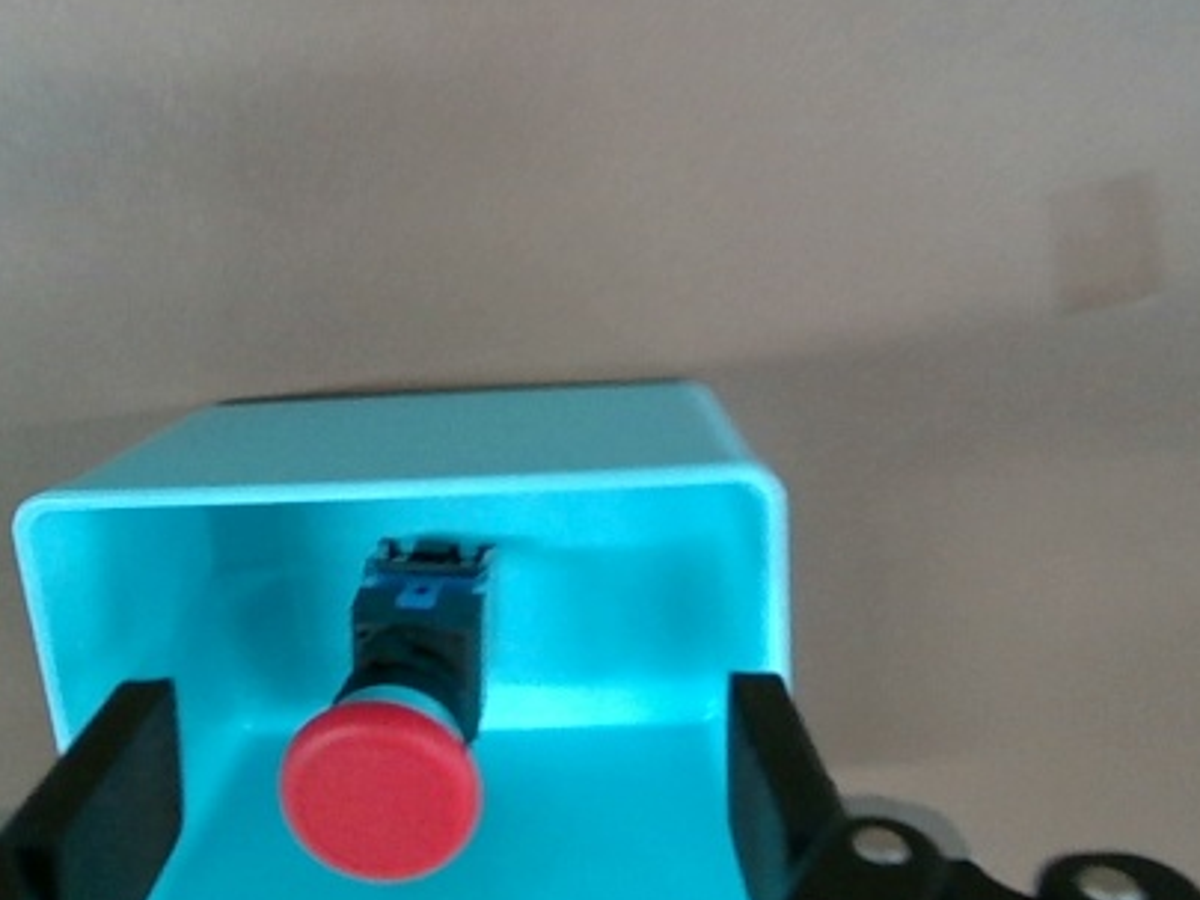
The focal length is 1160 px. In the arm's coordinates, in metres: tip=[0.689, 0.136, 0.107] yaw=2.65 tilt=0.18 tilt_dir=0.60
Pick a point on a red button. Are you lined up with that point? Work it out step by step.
Red button: at (375, 791)
Spot straight below the gripper: (526, 425)
Error right in the picture ~ -0.023 m
Error up in the picture ~ -0.044 m
Picture right, in the arm's axes = (cos(yaw), sin(yaw)) = (cos(2.65), sin(2.65)) = (-0.882, 0.472)
Picture up, in the arm's axes = (-sin(yaw), cos(yaw)) = (-0.472, -0.882)
Move = error right * picture right + error up * picture up = -0.023 * (-0.882, 0.472) + (-0.044) * (-0.472, -0.882) = (0.041, 0.028) m
Target = tip + move = (0.689, 0.136) + (0.041, 0.028) = (0.730, 0.164) m
Distance to move = sqrt(0.041**2 + 0.028**2) = 0.050 m
Lined up (within 0.02 m)? 0.050 >= 0.02, so no
